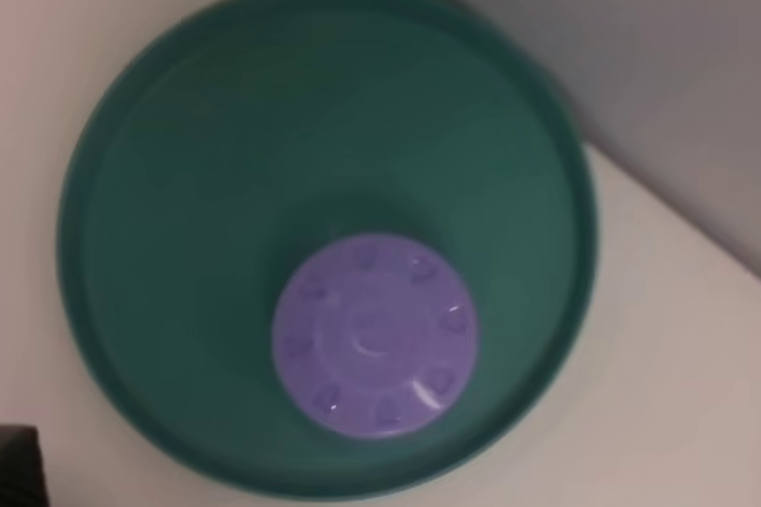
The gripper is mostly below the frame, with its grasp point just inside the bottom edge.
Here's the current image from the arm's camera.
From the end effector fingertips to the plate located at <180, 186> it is 12.6 in.
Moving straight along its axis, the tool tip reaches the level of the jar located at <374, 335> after 9.5 in.
